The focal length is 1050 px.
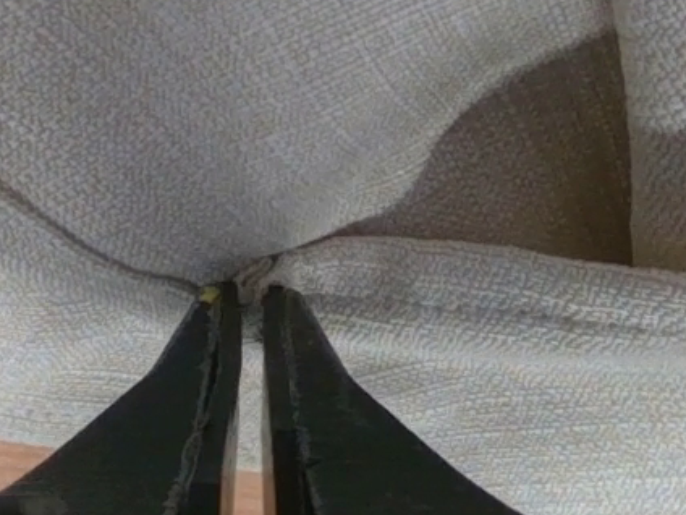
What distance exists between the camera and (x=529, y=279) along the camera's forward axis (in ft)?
0.492

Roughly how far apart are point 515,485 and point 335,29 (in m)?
0.097

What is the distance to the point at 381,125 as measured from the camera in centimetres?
13.8

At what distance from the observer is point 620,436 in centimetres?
18.1

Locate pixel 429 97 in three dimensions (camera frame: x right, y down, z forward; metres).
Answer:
(0.011, -0.021, 0.137)

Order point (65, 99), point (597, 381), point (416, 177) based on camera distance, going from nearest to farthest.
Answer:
point (65, 99), point (416, 177), point (597, 381)

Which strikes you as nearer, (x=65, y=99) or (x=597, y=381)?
(x=65, y=99)

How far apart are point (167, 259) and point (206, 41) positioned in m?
0.034

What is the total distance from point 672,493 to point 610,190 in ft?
0.218

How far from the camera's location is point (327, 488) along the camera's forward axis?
0.081 m

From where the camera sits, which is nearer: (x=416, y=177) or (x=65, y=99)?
(x=65, y=99)

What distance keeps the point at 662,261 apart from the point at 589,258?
0.010 meters

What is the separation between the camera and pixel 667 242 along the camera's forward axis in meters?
0.157

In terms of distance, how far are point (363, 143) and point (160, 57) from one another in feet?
0.099

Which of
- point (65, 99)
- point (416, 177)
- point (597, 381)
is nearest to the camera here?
point (65, 99)

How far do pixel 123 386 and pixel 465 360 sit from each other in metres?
0.052

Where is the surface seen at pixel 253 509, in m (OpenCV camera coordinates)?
(-0.011, 0.029, 0.125)

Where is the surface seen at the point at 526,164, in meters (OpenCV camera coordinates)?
(0.025, -0.013, 0.148)

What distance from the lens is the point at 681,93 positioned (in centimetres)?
13.9

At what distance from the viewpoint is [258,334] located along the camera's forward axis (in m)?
0.130

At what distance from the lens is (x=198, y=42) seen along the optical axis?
0.406 feet

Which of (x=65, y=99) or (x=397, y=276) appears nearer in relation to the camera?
(x=65, y=99)

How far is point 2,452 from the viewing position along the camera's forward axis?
0.551ft
